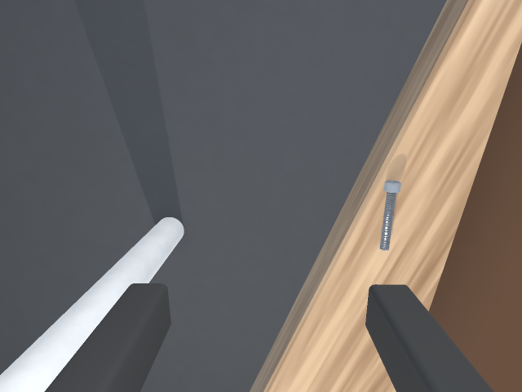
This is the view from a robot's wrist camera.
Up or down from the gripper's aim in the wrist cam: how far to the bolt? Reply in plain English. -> I'd say 1.5 centimeters up.
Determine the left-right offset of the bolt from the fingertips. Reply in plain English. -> I'd say 6.3 centimeters right.
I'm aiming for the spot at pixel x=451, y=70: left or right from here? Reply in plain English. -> Right, as far as I can tell.
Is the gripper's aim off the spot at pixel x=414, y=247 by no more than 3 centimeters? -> No
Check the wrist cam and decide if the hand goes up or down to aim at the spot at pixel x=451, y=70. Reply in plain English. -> Shift up.
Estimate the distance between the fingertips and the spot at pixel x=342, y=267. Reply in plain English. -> 8.1 centimeters away.
